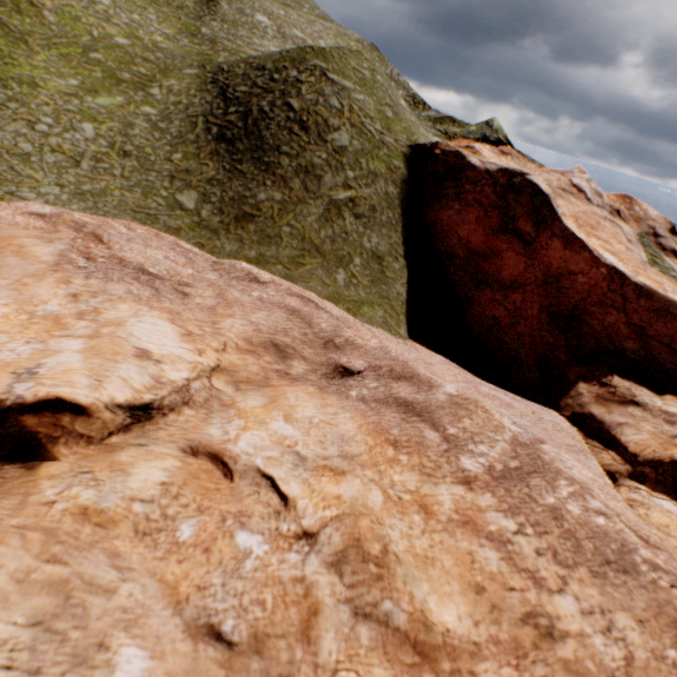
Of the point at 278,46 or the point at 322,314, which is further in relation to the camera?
the point at 278,46

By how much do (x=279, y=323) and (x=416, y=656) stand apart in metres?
13.3

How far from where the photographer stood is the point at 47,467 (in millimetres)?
12185

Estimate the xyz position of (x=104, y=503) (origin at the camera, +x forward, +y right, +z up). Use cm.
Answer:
(1148, -599, -430)

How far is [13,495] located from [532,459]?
14865mm

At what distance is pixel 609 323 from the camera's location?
24.9 meters

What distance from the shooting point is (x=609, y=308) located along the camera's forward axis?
2482cm

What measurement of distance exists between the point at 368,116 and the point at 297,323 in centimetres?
1999

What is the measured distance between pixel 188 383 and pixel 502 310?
19.1 m

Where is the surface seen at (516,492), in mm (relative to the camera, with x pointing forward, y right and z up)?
(13121, 5597, -4859)

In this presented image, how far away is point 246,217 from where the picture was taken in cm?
2657

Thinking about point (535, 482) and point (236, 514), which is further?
point (535, 482)

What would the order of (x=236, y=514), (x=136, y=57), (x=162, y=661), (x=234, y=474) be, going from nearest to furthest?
(x=162, y=661), (x=236, y=514), (x=234, y=474), (x=136, y=57)

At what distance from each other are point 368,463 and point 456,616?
16.7 feet

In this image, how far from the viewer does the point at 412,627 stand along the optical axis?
10.0m

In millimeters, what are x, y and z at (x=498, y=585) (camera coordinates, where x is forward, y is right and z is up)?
(10837, 4228, -6527)

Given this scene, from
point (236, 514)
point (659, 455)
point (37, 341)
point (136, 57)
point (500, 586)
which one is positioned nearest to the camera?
point (500, 586)

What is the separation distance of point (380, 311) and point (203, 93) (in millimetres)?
20356

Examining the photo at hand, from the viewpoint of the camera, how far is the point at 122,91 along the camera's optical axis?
32.1 metres

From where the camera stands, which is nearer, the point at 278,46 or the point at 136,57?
the point at 136,57

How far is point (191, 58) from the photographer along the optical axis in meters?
41.3

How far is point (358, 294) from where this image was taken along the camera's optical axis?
25912 mm

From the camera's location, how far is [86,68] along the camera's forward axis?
33055mm
